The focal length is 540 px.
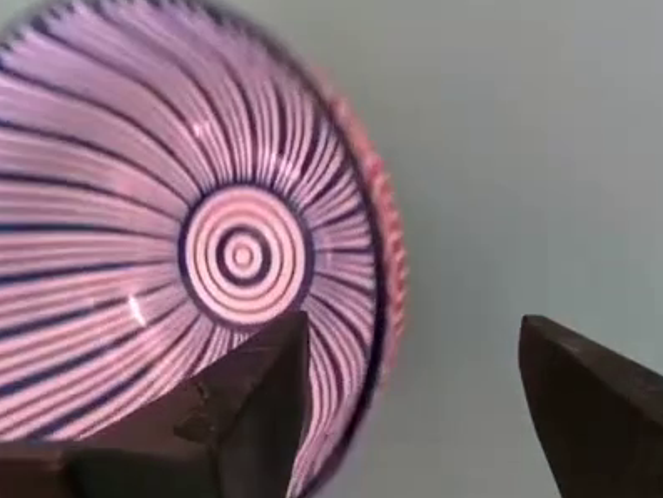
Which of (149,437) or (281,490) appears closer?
(149,437)

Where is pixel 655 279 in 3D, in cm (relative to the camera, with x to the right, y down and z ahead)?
(8.2, 0.8, 13.1)

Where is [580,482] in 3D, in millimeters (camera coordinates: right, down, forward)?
(38, 35, 80)

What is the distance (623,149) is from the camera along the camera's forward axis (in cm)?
13.2

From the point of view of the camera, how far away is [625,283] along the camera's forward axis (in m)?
0.134

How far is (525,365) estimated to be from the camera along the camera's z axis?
0.100 metres

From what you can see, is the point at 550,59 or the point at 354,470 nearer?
the point at 550,59

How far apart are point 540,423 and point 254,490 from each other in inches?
2.00

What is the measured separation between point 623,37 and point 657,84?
0.047ft

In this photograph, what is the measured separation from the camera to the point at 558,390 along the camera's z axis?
0.085m

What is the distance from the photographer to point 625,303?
13.5 centimetres

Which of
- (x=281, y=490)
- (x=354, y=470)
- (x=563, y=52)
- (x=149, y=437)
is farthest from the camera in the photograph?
(x=354, y=470)

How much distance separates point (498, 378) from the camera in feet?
0.490

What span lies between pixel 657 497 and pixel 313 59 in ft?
0.462

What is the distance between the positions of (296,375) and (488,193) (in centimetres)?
8.0

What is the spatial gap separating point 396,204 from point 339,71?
0.142ft

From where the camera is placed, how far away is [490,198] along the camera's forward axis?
0.480 ft

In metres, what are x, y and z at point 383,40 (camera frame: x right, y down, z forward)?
(0.015, -0.060, 0.155)

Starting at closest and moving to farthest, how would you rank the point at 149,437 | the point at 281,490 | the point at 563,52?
the point at 149,437, the point at 281,490, the point at 563,52

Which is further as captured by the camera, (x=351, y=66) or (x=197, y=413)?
(x=351, y=66)

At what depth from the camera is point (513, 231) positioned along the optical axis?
0.474ft

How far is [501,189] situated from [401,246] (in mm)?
33

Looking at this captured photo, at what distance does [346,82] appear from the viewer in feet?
0.525
